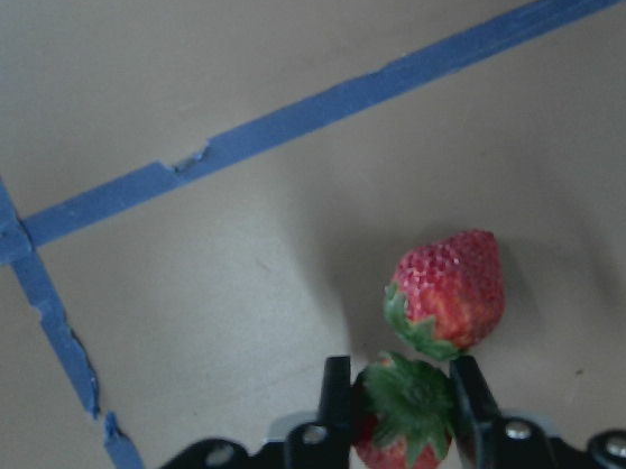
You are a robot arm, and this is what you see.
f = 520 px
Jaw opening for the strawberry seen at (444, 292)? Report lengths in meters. Approx. 0.035 meters.
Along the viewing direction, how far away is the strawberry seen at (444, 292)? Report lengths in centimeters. Approx. 14.2 centimeters.
